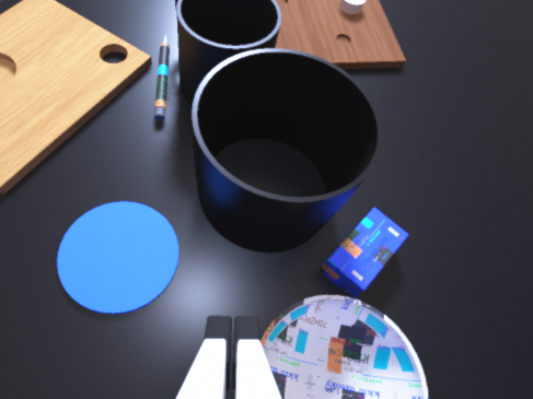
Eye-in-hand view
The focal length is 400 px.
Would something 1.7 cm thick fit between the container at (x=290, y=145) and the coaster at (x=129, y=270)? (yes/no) yes
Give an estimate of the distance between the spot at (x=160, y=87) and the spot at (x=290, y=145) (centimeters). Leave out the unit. 13.7
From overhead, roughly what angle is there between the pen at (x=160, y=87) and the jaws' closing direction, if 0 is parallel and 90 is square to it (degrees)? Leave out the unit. 88
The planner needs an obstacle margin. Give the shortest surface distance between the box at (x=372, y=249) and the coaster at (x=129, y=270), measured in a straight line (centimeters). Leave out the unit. 11.4
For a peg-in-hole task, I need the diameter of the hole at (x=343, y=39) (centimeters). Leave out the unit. 1.7
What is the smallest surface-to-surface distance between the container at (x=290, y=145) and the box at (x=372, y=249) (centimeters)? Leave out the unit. 1.9
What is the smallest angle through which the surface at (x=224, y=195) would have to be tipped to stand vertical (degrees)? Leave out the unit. 2
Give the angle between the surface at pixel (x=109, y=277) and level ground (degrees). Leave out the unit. 0
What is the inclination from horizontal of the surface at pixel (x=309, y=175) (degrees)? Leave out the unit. 0
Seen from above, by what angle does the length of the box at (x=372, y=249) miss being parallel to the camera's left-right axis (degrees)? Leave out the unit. 48
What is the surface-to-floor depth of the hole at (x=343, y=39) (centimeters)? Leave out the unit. 0.4
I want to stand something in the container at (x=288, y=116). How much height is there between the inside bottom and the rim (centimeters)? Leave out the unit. 9.9
